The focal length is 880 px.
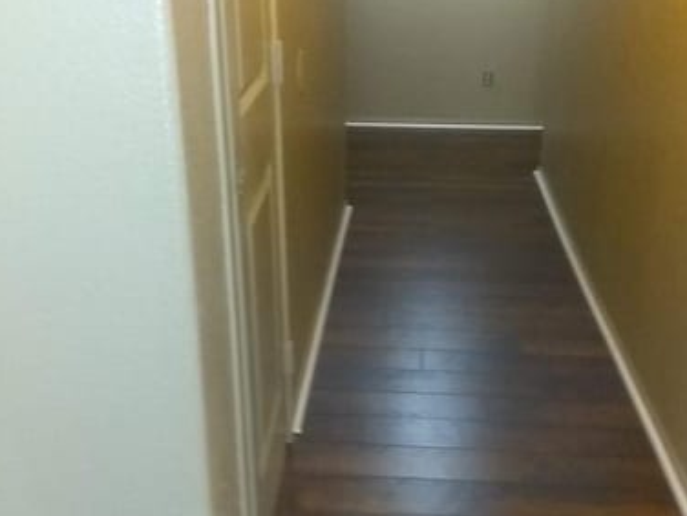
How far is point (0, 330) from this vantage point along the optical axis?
4.45ft

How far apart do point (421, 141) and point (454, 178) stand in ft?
2.81

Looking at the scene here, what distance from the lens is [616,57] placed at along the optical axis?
10.5 feet

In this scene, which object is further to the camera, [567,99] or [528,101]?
[528,101]

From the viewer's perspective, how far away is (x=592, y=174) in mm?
3505

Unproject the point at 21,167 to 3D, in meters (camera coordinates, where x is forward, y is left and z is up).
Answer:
(1.26, 0.45, 0.12)

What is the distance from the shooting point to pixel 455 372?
9.33 ft

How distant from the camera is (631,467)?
233 cm

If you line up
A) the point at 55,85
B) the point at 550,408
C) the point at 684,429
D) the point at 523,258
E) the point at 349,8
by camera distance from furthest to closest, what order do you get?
the point at 349,8
the point at 523,258
the point at 550,408
the point at 684,429
the point at 55,85

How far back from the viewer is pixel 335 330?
3126mm

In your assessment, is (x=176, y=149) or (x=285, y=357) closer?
(x=176, y=149)

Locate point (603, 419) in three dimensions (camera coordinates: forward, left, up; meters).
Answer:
(2.57, -0.78, -0.48)

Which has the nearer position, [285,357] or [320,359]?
[285,357]

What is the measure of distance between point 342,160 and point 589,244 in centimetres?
127

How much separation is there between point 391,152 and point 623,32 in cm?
252

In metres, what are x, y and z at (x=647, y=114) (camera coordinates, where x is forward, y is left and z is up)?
(2.71, -0.95, 0.45)

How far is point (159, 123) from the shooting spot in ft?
4.01

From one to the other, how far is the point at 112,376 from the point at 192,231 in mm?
269

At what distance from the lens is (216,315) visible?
1.46 m

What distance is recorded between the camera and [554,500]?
2.20 m

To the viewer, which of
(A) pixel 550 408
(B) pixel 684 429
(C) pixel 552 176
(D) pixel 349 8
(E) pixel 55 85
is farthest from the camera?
(D) pixel 349 8

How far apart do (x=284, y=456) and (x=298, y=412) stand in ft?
0.75

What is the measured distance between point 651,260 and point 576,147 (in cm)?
143
